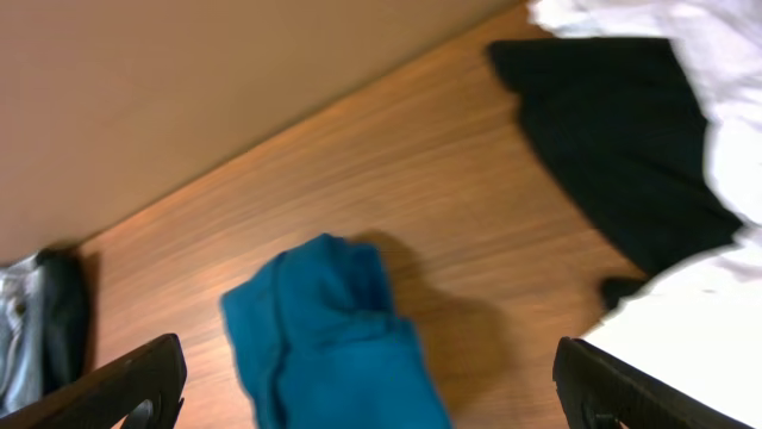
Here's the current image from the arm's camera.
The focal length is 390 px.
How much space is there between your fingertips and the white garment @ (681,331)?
Distance from the claw tips to the white garment @ (681,331) is estimated at 27.7 cm.
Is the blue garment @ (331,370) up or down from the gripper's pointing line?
In the gripper frame, the vertical direction toward the blue garment @ (331,370) is down.
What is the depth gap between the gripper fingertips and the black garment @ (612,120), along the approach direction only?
The axial distance from the jaws to the black garment @ (612,120) is 25.5 cm.
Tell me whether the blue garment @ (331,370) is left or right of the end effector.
With the gripper as reference, the blue garment @ (331,370) sits to the left.
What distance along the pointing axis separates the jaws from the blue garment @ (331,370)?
Along the gripper's pointing direction, the blue garment @ (331,370) lies ahead of the fingertips by 15.2 cm.
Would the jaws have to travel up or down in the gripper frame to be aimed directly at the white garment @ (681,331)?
For pointing at the white garment @ (681,331), the required vertical shift in the gripper's frame is down.
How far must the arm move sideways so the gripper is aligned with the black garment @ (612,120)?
The left-right offset of the black garment @ (612,120) with respect to the end effector is 19.6 cm right.
